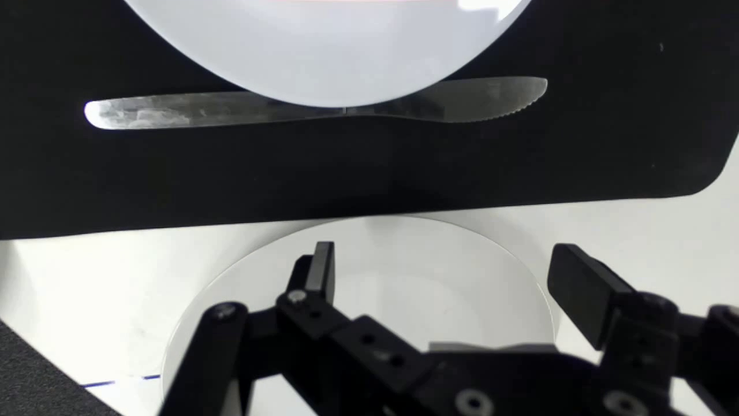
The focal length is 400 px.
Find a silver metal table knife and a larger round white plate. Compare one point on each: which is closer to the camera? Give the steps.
Silver metal table knife: pixel (277, 111), depth ≈ 18.7 cm
Larger round white plate: pixel (404, 289), depth ≈ 23.8 cm
Compare the depths: 18.7 < 23.8
Closer to the camera: silver metal table knife
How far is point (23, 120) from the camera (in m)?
0.175
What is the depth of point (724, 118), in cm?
22.3
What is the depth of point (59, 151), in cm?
18.3
